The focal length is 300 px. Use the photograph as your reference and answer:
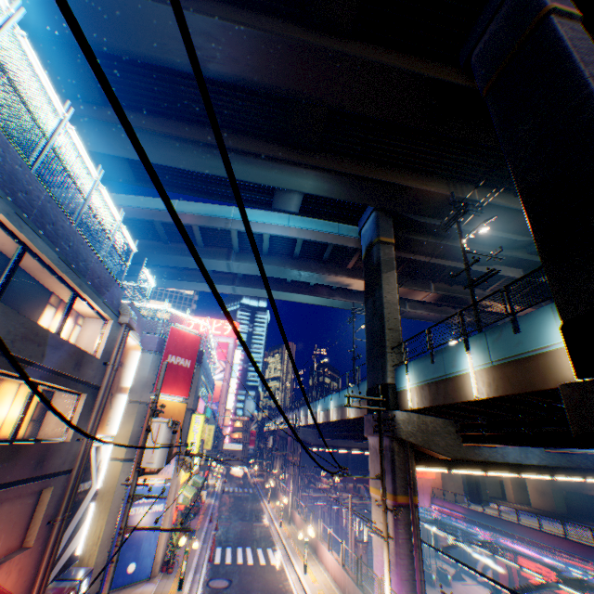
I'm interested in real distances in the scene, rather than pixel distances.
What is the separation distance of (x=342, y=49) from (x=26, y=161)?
47.2 ft

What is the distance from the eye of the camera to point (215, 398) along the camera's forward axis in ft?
214

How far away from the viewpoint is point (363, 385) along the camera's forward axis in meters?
23.2

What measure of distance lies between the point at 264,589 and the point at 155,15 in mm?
29447

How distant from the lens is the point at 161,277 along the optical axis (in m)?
34.5

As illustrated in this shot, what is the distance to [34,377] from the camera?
27.3 feet

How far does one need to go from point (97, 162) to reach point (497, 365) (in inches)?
1158

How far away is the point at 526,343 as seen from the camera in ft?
33.3

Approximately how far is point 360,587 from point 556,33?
24.0 metres

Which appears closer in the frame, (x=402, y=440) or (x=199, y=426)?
(x=402, y=440)

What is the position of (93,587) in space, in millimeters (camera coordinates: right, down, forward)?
(-9710, 13869, 14156)

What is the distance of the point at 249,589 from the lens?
16234 millimetres

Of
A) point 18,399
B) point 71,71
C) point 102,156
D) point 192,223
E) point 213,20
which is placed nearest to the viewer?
point 18,399

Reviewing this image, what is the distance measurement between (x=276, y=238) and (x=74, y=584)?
988 inches

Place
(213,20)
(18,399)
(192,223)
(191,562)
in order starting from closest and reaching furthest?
(18,399), (213,20), (191,562), (192,223)

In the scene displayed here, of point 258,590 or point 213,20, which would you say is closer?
point 213,20

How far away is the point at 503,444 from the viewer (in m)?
14.4

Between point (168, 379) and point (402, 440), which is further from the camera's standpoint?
point (168, 379)

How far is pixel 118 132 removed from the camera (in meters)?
19.0

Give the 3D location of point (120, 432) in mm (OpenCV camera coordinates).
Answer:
(-9990, 7630, 16781)

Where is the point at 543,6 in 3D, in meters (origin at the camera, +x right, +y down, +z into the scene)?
(8.91, -10.52, 10.73)

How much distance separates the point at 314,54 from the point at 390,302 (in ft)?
48.9

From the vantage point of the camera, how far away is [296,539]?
2425cm
